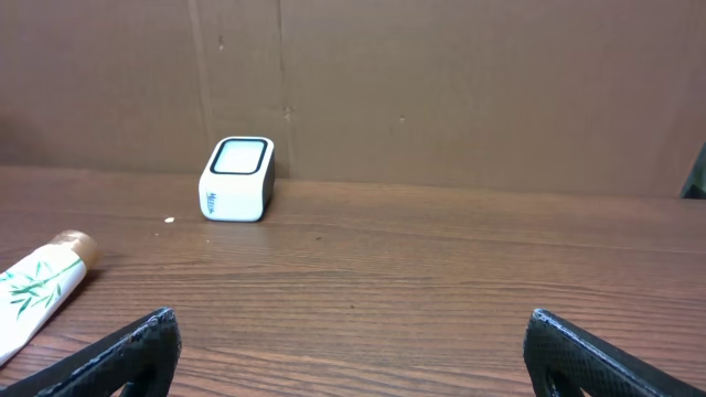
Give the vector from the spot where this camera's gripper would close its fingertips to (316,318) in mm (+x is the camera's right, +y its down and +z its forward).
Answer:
(-32, 81, 249)

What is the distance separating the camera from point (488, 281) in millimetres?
395

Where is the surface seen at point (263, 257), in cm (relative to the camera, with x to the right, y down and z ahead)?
(-10.4, 7.3, 43.1)

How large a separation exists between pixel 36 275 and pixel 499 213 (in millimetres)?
562

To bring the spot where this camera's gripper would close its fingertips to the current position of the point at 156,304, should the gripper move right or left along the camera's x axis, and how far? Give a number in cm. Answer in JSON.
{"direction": "left", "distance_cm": 19.4}

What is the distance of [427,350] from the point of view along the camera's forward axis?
31.0 cm

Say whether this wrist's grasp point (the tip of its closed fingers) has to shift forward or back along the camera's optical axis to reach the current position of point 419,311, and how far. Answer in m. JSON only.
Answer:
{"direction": "forward", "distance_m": 0.258}

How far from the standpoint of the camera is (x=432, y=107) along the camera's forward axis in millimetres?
582

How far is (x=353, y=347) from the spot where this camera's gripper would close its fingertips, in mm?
237

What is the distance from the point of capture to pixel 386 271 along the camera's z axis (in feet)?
1.34

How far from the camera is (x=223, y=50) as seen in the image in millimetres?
577

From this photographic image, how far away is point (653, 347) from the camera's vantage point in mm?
314

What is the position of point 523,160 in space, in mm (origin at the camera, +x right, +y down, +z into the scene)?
(295, -62, 606)

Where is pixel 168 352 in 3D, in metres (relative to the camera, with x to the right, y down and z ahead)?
(-0.046, 0.039, 0.090)

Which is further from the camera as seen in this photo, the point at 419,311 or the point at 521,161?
the point at 521,161

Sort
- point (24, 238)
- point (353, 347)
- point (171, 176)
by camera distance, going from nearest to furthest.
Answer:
point (353, 347) < point (24, 238) < point (171, 176)

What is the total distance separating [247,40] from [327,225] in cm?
32.4

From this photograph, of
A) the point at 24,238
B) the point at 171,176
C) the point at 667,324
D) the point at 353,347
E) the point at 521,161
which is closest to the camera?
the point at 353,347

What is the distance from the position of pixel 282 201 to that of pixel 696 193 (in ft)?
2.29

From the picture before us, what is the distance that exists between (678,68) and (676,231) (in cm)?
23.9

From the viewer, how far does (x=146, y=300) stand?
0.36 meters

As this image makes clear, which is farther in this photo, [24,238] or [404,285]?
[24,238]

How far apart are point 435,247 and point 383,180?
0.22m

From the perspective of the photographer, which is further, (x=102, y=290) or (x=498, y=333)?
(x=102, y=290)

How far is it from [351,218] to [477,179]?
25.4cm

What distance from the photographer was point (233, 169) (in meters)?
0.51

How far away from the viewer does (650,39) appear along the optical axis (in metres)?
0.51
